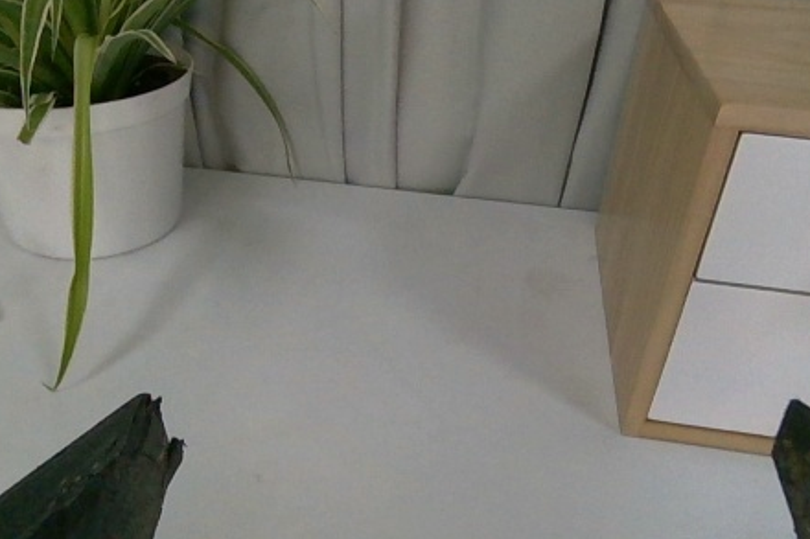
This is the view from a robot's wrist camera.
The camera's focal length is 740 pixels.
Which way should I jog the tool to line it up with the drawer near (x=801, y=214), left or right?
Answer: right
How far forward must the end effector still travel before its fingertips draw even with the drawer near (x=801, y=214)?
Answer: 240 mm
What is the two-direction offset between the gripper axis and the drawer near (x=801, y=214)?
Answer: 185 mm right, 74 mm down
